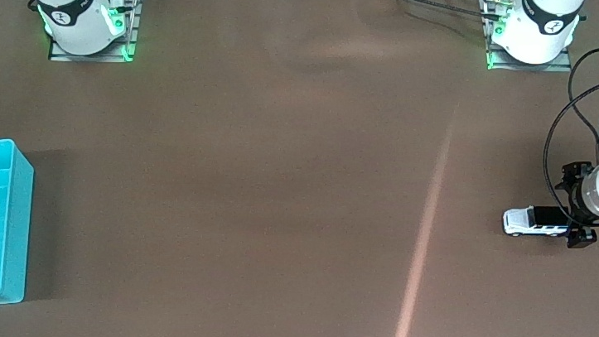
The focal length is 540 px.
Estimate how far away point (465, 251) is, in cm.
110.4
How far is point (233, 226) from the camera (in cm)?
112.0
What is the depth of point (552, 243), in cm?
110.6
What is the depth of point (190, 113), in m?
1.200
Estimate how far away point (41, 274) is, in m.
1.085
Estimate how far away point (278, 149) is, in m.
1.173
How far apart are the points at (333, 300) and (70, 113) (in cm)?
72.2
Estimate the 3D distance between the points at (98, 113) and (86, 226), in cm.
26.9
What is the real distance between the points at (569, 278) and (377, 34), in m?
0.681
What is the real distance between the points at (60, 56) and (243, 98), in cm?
44.5
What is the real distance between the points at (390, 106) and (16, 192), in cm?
80.7
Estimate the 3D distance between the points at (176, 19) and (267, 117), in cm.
34.6
